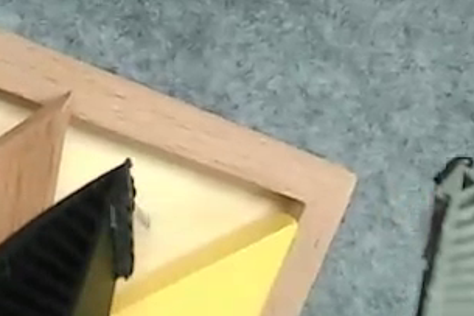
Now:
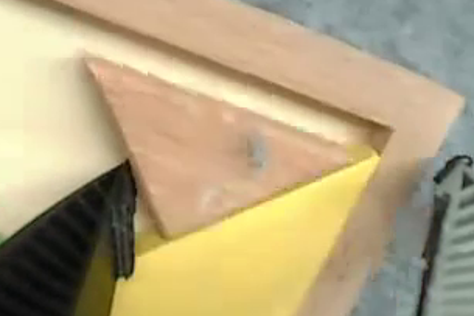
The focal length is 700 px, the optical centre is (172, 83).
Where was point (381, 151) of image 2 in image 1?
[298, 220]
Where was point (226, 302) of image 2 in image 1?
out of view
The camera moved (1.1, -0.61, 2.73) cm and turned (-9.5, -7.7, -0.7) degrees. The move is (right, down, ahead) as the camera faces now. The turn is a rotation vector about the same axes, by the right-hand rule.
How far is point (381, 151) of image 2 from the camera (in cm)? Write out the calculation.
Same point in image 1: (298, 220)
Lens distortion: small
Without the rotation = (298, 220) rotated by (9.5, 7.7, 0.7) degrees = (394, 107)
Disparity in y = 107 - 151 = -44 px
Pixels from centre = 107 - 83 = 24 px
Depth = (focal length * move down - pixels from centre * move ahead) / disparity = (700 * (-0.61) - 24 * 2.73) / (-44) = (-427 - 65.52) / (-44) = -492.52 / (-44) = 11.2 cm
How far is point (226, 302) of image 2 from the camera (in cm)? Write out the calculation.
Same point in image 1: out of view, so can't triangulate
Depth ≈ 12.2 cm
